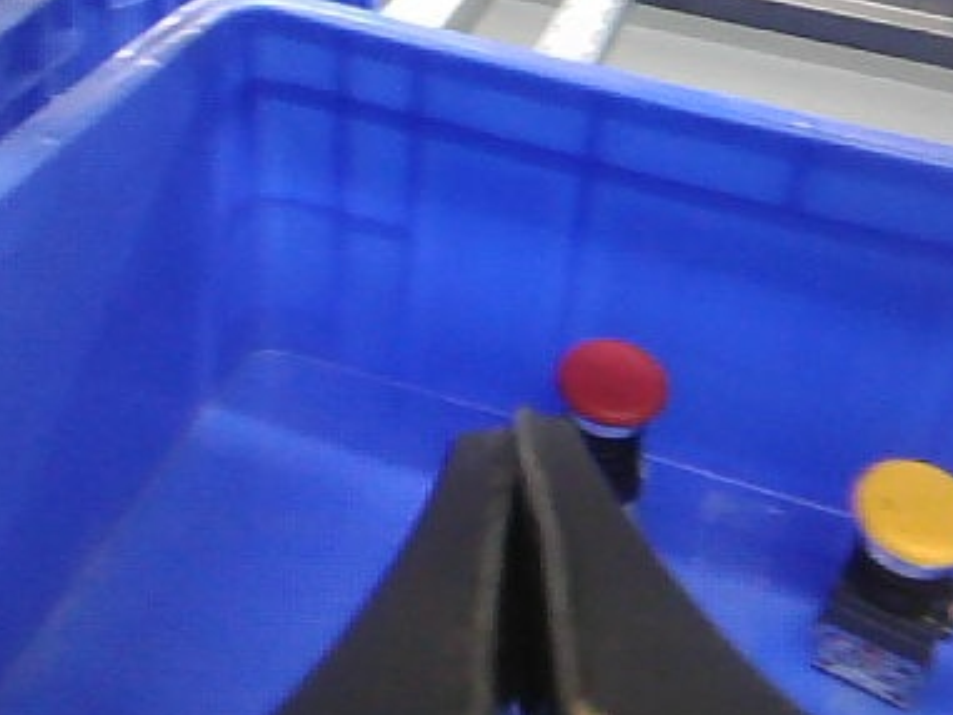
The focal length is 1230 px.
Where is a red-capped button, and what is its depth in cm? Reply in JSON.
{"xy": [614, 383], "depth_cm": 41.2}
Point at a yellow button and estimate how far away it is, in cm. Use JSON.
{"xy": [914, 508], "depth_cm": 37.7}
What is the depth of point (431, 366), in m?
0.494
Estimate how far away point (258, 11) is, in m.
0.433
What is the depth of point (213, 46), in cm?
42.3
